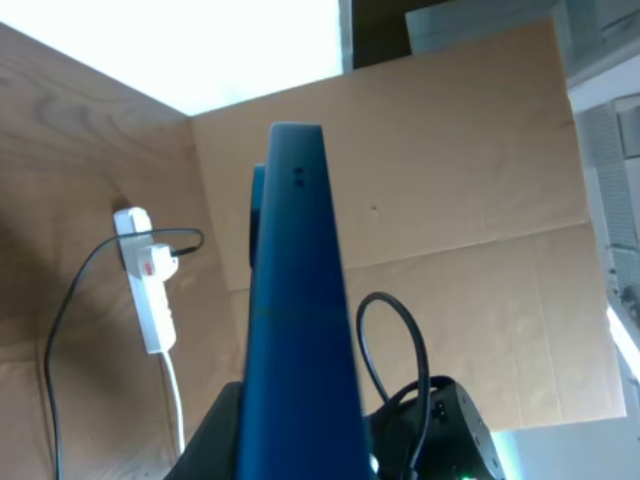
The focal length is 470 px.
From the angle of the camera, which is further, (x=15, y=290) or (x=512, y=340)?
(x=512, y=340)

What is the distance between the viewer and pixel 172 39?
63.4 centimetres

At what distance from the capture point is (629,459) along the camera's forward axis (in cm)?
336.3

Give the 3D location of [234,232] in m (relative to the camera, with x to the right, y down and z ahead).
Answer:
(-0.192, -0.016, 1.028)

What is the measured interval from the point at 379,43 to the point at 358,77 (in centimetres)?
176.3

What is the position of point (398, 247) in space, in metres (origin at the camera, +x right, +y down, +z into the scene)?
(0.157, 0.015, 0.977)

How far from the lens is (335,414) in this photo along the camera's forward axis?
0.211 ft

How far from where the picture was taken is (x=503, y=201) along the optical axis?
3.104 ft

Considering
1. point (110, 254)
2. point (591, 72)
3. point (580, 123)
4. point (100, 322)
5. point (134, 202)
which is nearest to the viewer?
point (100, 322)

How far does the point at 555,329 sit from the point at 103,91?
92.6 centimetres

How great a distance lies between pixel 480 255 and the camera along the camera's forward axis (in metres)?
0.96

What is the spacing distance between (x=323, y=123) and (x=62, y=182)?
0.58 metres

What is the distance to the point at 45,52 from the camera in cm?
53.5

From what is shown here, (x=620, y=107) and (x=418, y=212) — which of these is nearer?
(x=418, y=212)

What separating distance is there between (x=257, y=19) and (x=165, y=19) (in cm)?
13.1

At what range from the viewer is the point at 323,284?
0.270 ft

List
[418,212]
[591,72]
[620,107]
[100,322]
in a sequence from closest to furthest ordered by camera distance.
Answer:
[100,322] → [418,212] → [591,72] → [620,107]

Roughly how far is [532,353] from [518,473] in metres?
3.04

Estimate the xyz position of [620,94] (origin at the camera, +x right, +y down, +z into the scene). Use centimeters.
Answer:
(175.0, -85.3, 288.1)

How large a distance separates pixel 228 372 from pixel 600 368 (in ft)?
2.42

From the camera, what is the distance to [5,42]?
46.7cm

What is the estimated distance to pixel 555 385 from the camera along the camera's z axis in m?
0.97

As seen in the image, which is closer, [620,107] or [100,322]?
[100,322]
